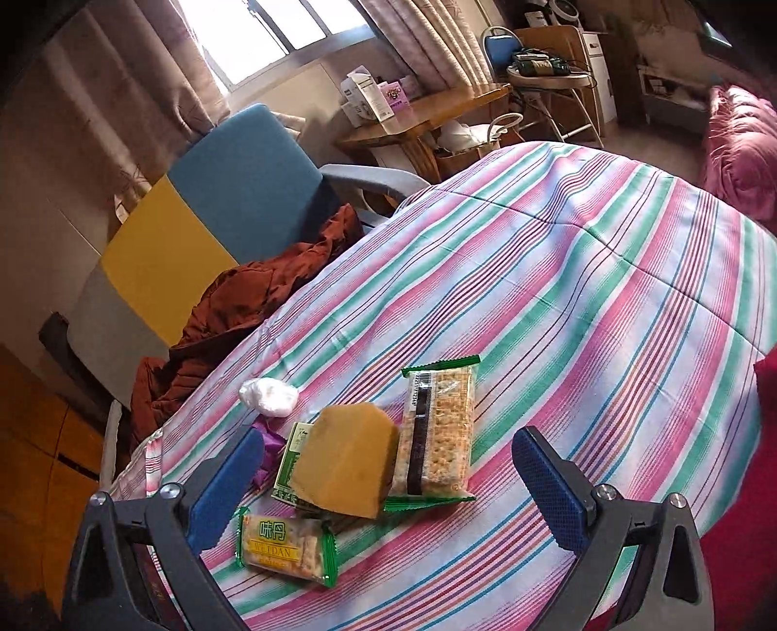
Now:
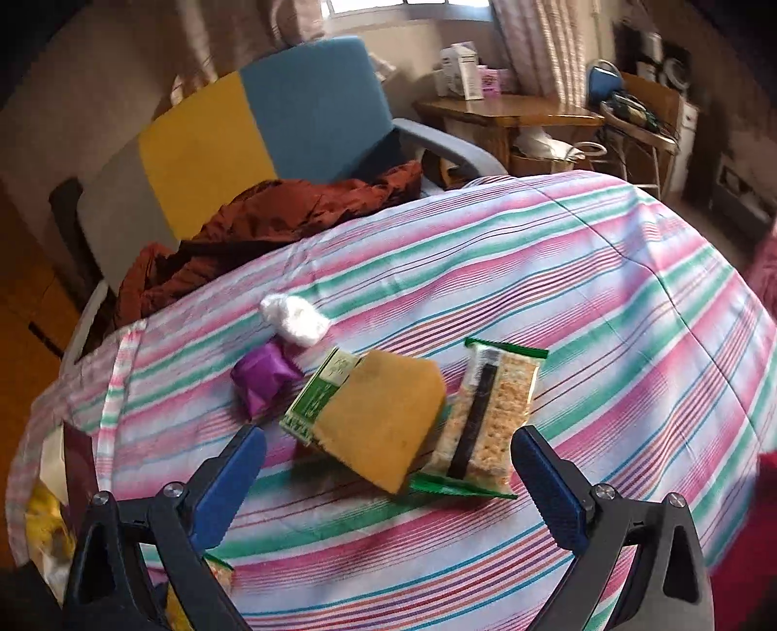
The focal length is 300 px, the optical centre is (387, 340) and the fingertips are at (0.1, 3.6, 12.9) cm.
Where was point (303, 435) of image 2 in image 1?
[290, 500]
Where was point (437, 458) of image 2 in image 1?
[396, 482]
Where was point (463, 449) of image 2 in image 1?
[414, 469]
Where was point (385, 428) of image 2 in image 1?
[344, 470]
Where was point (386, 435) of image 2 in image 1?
[346, 475]
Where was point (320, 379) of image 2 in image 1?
[290, 451]
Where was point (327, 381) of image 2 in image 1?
[294, 452]
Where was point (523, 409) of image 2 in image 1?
[462, 419]
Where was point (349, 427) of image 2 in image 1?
[317, 477]
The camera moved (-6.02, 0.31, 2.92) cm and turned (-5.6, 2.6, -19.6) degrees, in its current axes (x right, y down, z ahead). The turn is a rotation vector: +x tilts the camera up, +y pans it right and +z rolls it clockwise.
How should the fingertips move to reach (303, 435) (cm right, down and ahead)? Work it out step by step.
Match in image 1: (290, 500)
Lens distortion: too large to triangulate
Estimated depth ≈ 17.7 cm
Right of the camera ≈ -5.2 cm
Down from the camera ≈ 6.0 cm
Offset = (right, down, depth) − fingertips = (-5.2, 6.0, 17.7) − (0.1, 3.6, 12.9) = (-5.3, 2.4, 4.8) cm
Would the fingertips close on that exact spot? no
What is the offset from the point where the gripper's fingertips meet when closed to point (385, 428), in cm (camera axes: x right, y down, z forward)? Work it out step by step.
Match in image 1: (344, 470)
Lens distortion: too large to triangulate
Estimated depth ≈ 14.6 cm
Right of the camera = (x − centre x) × depth / focal length = (385 − 387) × 14.6 / 300 = -0.1 cm
Down from the camera = (y − centre y) × depth / focal length = (428 − 340) × 14.6 / 300 = 4.3 cm
Offset = (right, down, depth) − fingertips = (-0.1, 4.3, 14.6) − (0.1, 3.6, 12.9) = (-0.2, 0.7, 1.7) cm
Would the fingertips close on that exact spot? maybe
